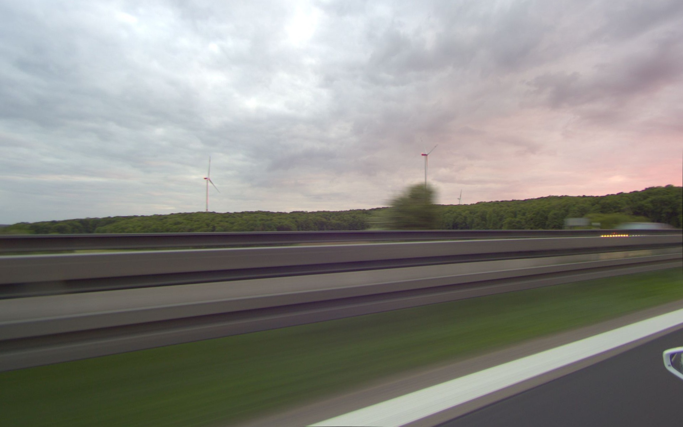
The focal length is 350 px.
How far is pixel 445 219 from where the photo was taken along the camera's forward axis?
91.0 feet

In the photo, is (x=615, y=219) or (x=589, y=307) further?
(x=615, y=219)

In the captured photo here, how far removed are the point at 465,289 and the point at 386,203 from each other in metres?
23.1

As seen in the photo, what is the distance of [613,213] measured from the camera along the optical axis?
1600 inches

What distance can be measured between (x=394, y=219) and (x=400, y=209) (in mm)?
925

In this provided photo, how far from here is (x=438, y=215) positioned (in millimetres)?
27062

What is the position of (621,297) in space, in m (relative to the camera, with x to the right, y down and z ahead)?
(5.03, 1.42, 6.35)

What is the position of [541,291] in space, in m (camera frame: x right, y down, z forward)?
(3.50, 1.29, 6.21)

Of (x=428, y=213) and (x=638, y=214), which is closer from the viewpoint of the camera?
(x=428, y=213)

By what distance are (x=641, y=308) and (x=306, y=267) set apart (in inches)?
232

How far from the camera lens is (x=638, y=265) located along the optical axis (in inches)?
284

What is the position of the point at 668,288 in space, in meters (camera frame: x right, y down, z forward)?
(6.46, 1.39, 6.98)

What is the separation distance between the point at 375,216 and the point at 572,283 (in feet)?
71.2

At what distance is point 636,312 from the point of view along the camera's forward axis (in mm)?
5549

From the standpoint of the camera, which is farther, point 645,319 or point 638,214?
point 638,214

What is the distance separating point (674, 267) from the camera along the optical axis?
9234mm

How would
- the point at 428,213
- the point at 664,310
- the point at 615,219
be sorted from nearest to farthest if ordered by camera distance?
the point at 664,310, the point at 428,213, the point at 615,219

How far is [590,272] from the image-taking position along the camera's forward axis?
6.18 metres

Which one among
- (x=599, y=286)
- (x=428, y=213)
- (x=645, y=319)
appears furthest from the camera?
(x=428, y=213)

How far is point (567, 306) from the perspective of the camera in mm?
5524

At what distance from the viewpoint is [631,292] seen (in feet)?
22.4

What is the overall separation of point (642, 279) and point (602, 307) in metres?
3.30

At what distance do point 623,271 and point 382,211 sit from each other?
21553 millimetres
